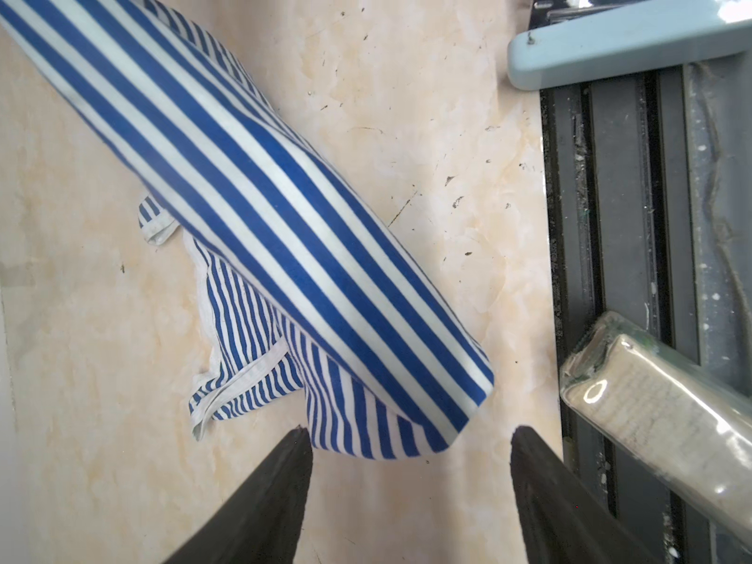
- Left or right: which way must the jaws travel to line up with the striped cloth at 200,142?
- Left
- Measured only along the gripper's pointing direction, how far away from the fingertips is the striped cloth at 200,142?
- Around 4.1 centimetres
